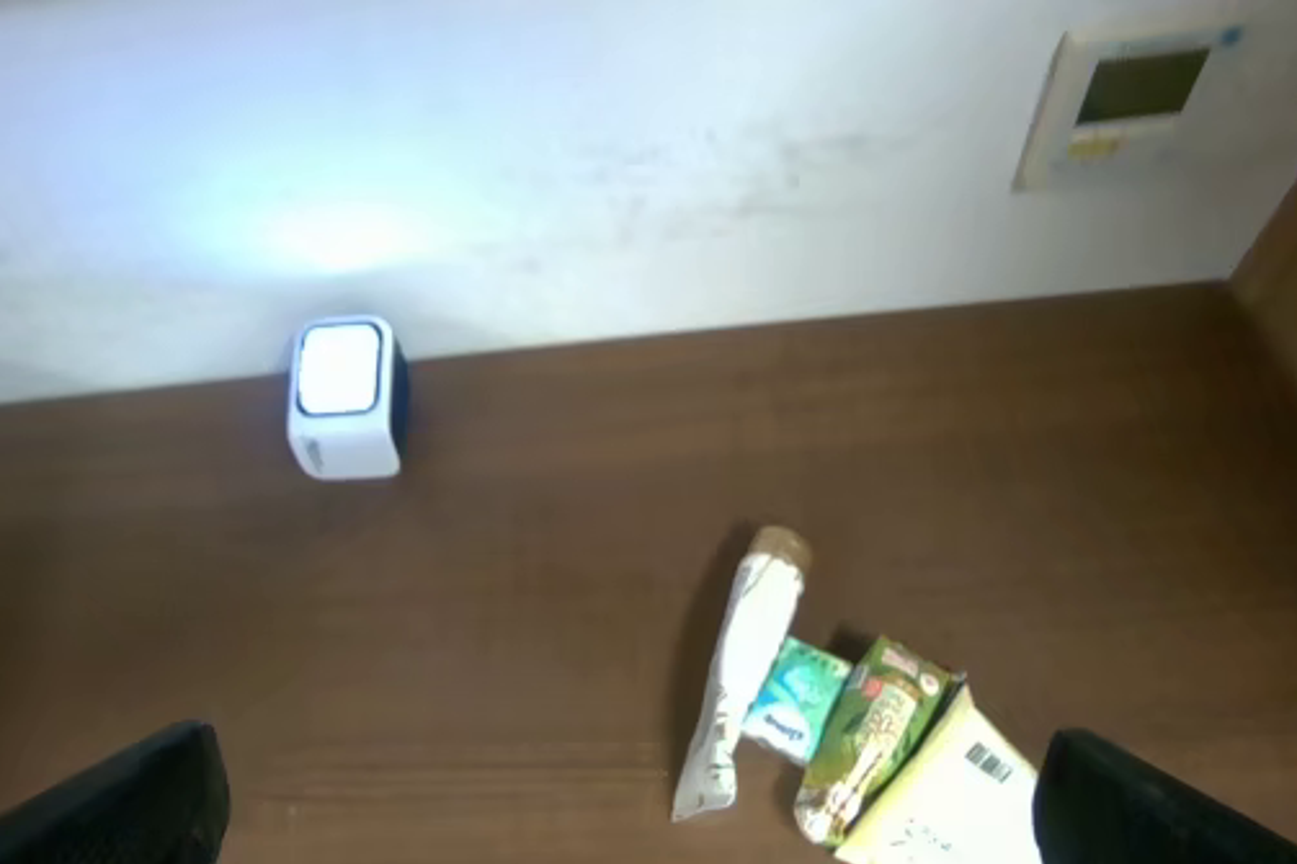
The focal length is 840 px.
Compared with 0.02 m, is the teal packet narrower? Nope
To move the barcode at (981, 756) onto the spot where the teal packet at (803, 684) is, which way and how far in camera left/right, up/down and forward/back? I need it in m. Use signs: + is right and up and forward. [-0.095, 0.027, 0.065]
